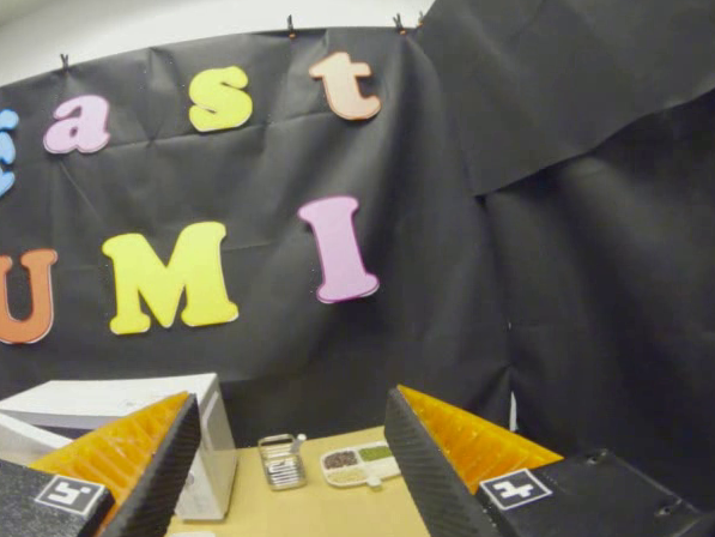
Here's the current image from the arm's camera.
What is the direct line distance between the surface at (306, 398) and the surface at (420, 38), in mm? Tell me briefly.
It comes to 1382 mm.
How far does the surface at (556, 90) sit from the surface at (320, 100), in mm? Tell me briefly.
The distance is about 717 mm.
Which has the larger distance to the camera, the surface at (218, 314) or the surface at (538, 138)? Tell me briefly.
The surface at (218, 314) is more distant.
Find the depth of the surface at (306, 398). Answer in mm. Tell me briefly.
The camera is 992 mm from the surface at (306, 398).
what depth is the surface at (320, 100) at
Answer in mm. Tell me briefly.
Depth: 1094 mm.
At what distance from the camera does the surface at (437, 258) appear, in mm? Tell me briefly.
I'd estimate 1082 mm.
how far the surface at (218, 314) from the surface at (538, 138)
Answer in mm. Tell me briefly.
Just about 959 mm.
